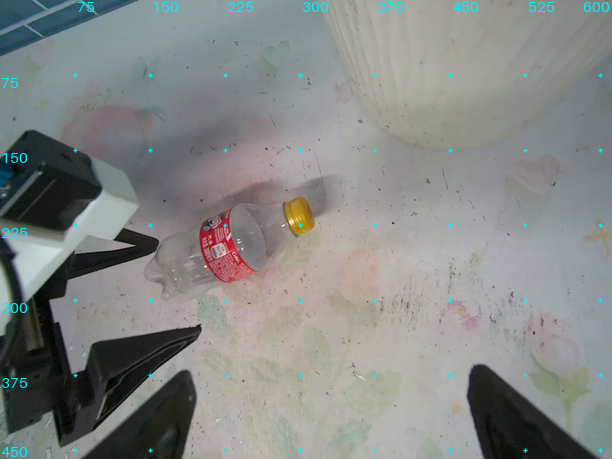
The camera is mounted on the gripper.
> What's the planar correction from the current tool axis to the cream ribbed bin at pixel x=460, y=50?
67 mm to the right and 97 mm up
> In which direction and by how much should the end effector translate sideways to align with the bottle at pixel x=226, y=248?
84 mm to the left
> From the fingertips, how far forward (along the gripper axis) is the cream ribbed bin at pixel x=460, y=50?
96 mm
